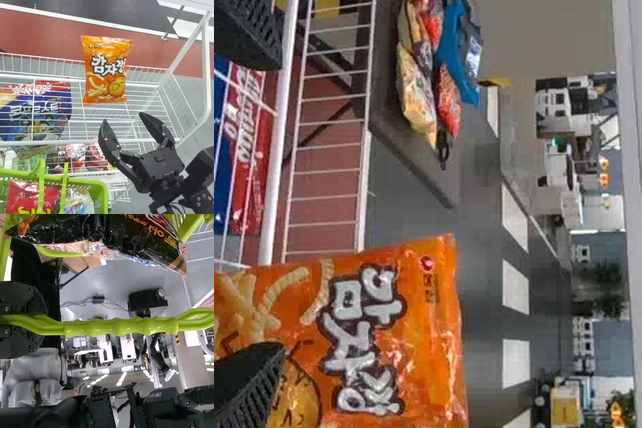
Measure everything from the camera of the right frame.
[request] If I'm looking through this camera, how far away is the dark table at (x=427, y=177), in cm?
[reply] Depth: 158 cm.
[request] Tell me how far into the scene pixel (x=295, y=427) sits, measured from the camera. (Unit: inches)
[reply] I'd estimate 16 in.
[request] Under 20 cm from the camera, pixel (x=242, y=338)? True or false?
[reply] False.
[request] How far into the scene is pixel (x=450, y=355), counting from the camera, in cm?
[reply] Maybe 45 cm.
